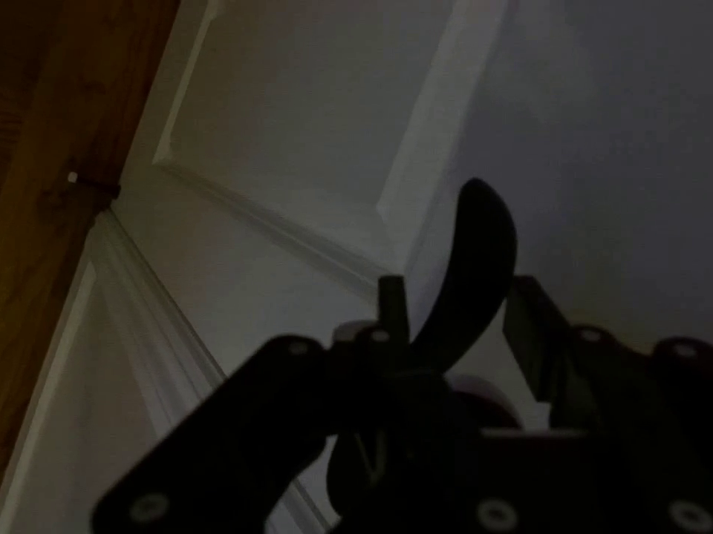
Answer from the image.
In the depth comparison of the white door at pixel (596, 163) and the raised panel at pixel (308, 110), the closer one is the white door.
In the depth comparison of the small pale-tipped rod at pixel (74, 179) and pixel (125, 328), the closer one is pixel (125, 328).
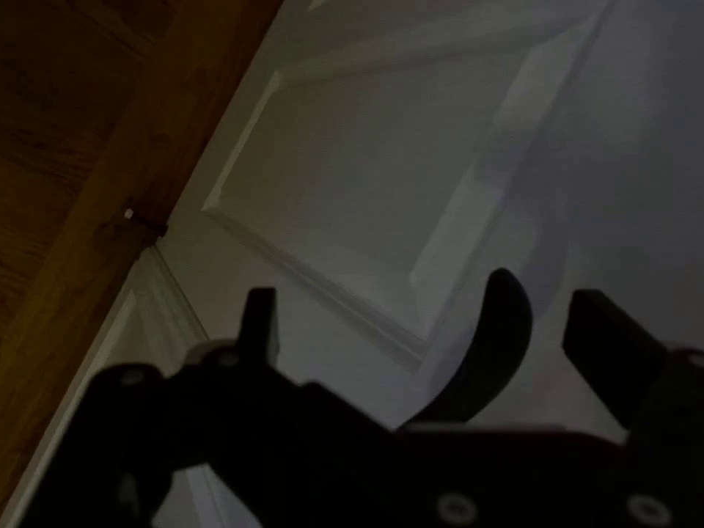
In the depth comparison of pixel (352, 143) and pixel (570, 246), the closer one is pixel (570, 246).
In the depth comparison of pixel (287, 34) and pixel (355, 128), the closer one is pixel (355, 128).
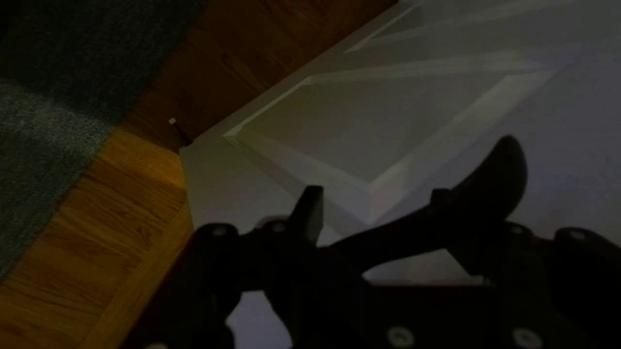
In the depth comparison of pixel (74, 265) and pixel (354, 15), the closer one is pixel (74, 265).
